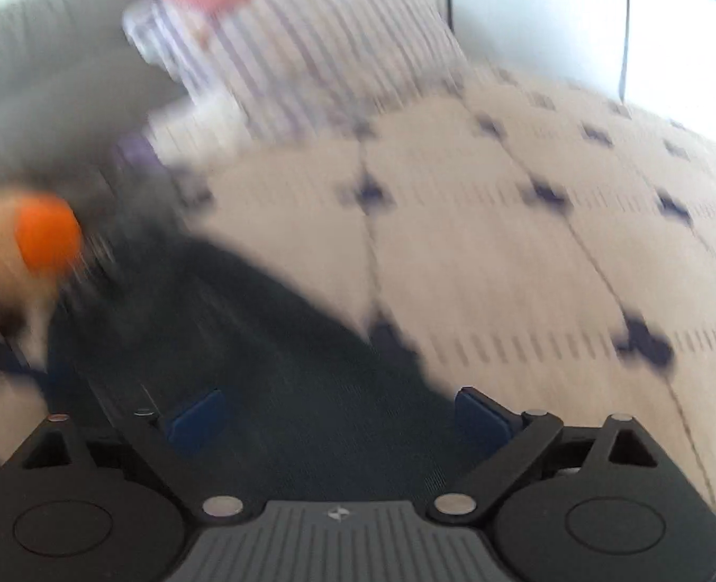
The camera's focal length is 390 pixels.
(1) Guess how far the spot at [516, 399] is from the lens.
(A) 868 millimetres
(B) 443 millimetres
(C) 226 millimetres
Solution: C
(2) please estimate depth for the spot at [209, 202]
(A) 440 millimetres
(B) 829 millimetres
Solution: A
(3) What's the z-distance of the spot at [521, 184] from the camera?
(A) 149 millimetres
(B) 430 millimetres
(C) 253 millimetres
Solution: B
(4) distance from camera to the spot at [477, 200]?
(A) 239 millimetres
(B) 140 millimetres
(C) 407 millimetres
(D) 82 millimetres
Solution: C
